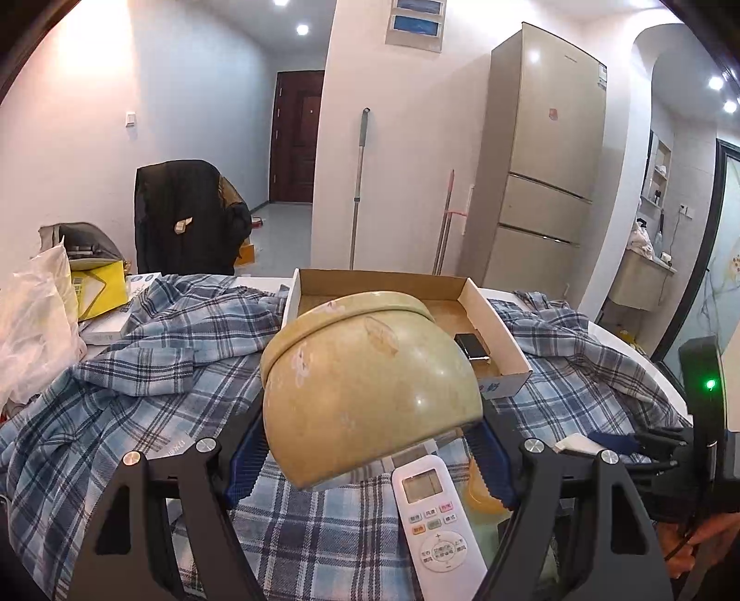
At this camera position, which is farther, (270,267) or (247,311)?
(270,267)

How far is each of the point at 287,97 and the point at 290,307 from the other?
4.401m

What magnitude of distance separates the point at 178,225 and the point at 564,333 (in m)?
1.489

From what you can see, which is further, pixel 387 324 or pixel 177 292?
pixel 177 292

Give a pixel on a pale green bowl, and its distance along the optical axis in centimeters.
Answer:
[366, 389], 6.9 centimeters

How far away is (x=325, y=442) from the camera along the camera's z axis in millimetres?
66

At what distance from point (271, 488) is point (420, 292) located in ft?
1.002

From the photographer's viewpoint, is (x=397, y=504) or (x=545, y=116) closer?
(x=397, y=504)

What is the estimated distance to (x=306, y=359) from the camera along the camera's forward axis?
0.076 metres

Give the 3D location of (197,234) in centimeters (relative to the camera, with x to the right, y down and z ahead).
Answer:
(-82.5, -37.3, 114.4)

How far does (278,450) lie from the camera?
0.073m

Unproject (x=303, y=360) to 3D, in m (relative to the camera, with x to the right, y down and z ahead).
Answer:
(-0.018, 0.013, 0.076)

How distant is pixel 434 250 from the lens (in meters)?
1.711

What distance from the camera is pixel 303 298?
1.186 ft

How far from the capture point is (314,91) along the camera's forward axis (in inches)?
122.64

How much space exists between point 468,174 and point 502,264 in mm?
611

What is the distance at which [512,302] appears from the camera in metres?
0.445

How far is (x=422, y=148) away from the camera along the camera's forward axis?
139.8 cm
